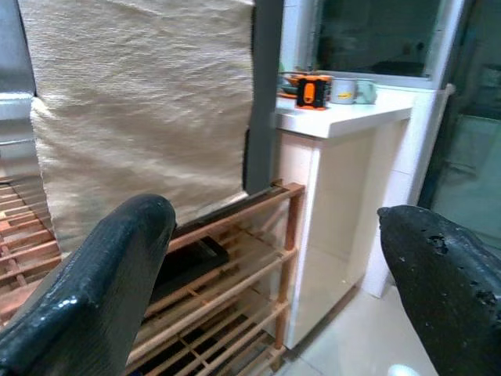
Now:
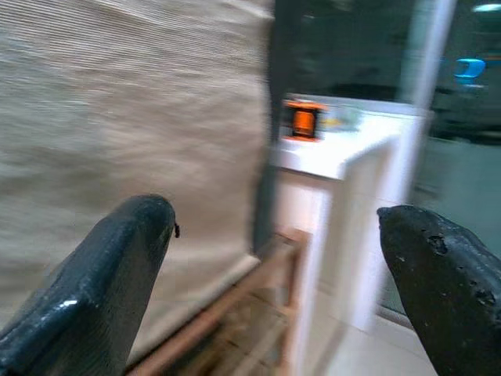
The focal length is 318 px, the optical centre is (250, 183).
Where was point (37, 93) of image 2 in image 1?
[88, 58]
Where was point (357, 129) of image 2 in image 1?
[370, 102]
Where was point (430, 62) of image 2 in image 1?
[450, 36]
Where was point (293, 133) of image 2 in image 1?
[302, 103]
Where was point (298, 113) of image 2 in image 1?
[306, 84]
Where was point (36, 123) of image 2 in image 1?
[87, 75]
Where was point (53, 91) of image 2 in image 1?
[97, 57]
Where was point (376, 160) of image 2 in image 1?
[385, 131]
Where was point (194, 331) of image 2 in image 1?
[193, 236]
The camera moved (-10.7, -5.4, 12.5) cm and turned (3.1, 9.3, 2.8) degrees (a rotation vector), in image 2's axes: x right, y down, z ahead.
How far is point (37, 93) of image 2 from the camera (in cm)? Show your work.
Same point in image 1: (88, 58)
Lens distortion: small
Corrected for the turn = (88, 58) rotated by (-3.1, -9.3, -2.8) degrees = (14, 75)
Shift in x = 14 - 37 = -23 px
Pixels from centre = 14 - 250 = -236 px
Depth = (focal length × move right - pixels from centre × move ahead) / shift = (318 × (-10.7) - (-236) × 12.5) / (-23) = (-3402.6 - (-2950)) / (-23) = -452.6 / (-23) = 19.7 cm
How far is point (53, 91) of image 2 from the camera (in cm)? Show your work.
Same point in image 1: (97, 57)
Lens distortion: small
Corrected for the turn = (97, 57) rotated by (-3.1, -9.3, -2.8) degrees = (25, 75)
Shift in x = 25 - 53 = -28 px
Pixels from centre = 25 - 250 = -225 px
Depth = (focal length × move right - pixels from centre × move ahead) / shift = (318 × (-10.7) - (-225) × 12.5) / (-28) = (-3402.6 - (-2812.5)) / (-28) = -590.1 / (-28) = 21.1 cm
